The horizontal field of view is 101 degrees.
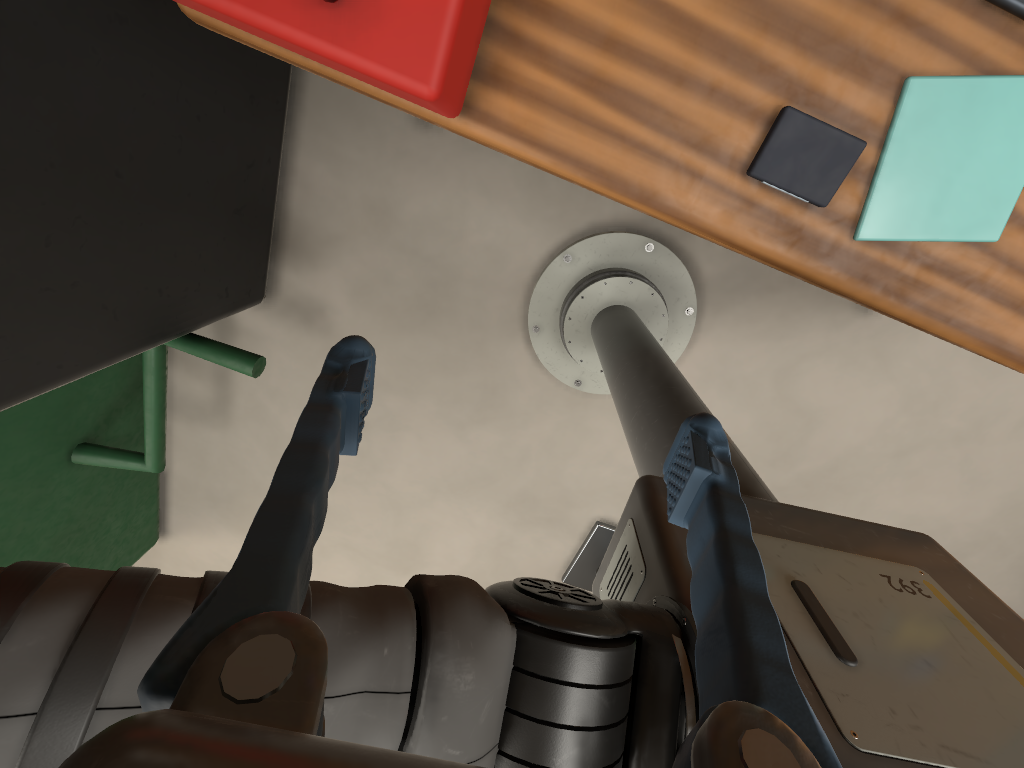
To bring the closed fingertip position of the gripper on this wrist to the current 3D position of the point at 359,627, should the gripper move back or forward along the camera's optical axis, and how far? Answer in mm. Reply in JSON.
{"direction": "forward", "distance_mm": 38}

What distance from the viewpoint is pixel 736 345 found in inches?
56.04

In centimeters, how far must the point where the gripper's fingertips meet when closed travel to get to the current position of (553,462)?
153.2

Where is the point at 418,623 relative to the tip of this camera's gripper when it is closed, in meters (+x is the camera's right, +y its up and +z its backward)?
(-0.058, -0.125, -0.061)

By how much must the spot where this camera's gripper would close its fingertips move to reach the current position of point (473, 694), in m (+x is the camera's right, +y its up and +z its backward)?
(-0.025, -0.147, -0.037)

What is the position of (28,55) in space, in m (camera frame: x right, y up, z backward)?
(-0.683, 0.464, -0.594)

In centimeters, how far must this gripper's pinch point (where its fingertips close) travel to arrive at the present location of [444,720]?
16.0

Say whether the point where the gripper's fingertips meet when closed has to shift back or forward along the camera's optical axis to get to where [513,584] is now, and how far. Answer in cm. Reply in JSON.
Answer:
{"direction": "forward", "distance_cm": 11.8}

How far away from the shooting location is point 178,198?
3.052ft

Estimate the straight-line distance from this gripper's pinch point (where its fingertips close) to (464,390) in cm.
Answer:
139.6

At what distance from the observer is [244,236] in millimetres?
1197

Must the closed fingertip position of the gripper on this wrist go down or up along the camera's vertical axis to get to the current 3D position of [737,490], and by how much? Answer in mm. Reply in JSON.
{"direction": "down", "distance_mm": 24}

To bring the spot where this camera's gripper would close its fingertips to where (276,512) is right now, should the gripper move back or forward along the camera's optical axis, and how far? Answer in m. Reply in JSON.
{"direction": "back", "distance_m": 0.089}

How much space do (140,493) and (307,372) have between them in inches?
35.38

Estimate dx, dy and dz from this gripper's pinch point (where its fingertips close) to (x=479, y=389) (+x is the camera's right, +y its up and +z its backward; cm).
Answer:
(-12.6, -1.1, -137.8)

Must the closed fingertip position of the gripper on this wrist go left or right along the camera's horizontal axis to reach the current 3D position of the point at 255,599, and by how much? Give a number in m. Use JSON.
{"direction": "left", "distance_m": 0.049}

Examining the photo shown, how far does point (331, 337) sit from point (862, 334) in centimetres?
179.8

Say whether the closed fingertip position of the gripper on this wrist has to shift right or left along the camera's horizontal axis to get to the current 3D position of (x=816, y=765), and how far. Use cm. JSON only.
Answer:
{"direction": "right", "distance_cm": 4.0}

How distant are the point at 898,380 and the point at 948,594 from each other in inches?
57.62

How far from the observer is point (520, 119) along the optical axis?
0.470 m
